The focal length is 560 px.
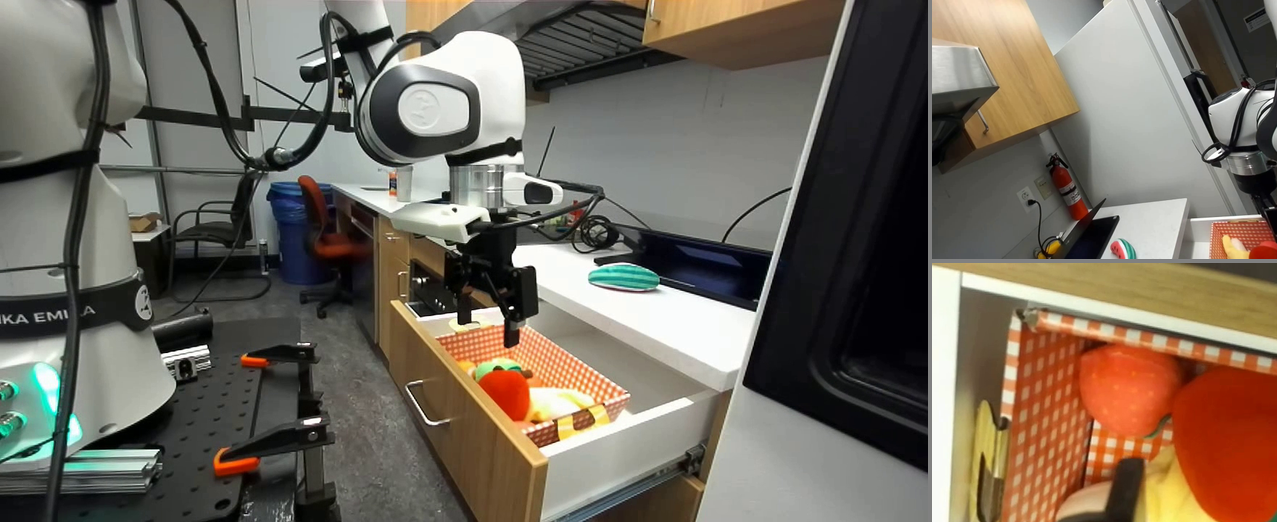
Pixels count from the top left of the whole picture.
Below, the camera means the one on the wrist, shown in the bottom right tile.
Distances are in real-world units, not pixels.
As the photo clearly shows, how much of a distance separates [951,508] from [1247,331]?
0.17 meters

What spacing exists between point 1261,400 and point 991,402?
0.13m

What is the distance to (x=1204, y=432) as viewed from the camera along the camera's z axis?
249 millimetres

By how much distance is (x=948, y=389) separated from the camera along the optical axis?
10.08 inches

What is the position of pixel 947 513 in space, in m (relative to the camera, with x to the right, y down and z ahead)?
(-0.075, 0.059, 0.284)

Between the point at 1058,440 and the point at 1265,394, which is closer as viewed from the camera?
the point at 1265,394

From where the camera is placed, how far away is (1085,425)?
326 mm

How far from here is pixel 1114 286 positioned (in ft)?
0.64

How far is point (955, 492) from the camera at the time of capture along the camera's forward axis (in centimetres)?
28.2

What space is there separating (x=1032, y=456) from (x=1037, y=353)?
0.05 meters

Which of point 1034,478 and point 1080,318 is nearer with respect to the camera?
point 1080,318

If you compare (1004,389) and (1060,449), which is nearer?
(1004,389)

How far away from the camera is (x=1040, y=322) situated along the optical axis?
0.761 ft

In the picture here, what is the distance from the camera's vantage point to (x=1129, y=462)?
0.495 feet

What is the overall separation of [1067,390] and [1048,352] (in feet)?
0.12

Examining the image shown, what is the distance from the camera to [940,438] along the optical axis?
0.881 ft

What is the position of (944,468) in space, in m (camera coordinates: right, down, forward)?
(-0.073, 0.035, 0.274)
